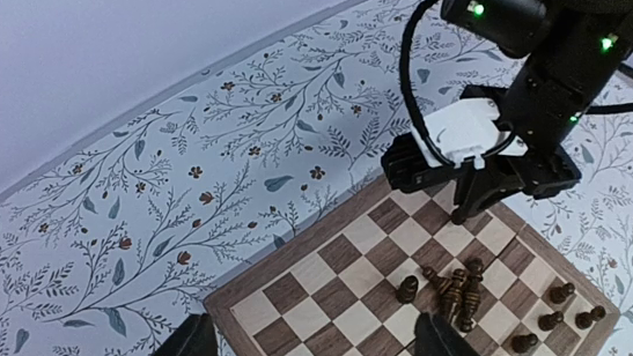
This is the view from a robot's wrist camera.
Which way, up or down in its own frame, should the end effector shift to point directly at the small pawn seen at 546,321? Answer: down
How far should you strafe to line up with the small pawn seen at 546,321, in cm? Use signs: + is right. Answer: 20.2
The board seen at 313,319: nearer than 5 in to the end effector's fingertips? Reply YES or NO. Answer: NO
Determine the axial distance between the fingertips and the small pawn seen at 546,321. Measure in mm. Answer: 117
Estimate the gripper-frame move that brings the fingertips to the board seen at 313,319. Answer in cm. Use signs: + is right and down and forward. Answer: -0.2, 18.7, 14.9
